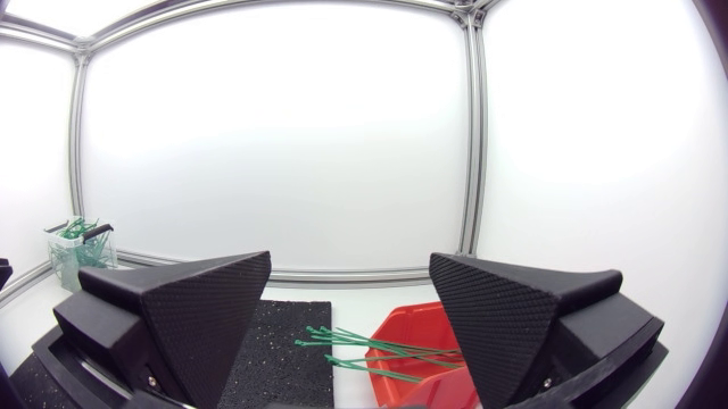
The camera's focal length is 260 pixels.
Prompt: Which is closer to the camera if you compare the spot at pixel (544, 251) and the spot at pixel (196, 172)?
Response: The spot at pixel (544, 251), it seems.

Prompt: Which is closer: the spot at pixel (395, 322), the spot at pixel (273, 276)?
Response: I'd say the spot at pixel (395, 322).

Prompt: What depth would a depth sensor at the camera report for the spot at pixel (336, 236) (centimetres)?
Response: The spot at pixel (336, 236) sits about 65.3 centimetres away.

Prompt: How far does the spot at pixel (534, 127) lie from the point of view of this shot (centimetres)?
Response: Around 40.8 centimetres.

Prompt: What depth would a depth sensor at the camera report for the spot at pixel (480, 81) (centimetres)?
Response: 56.6 centimetres from the camera.

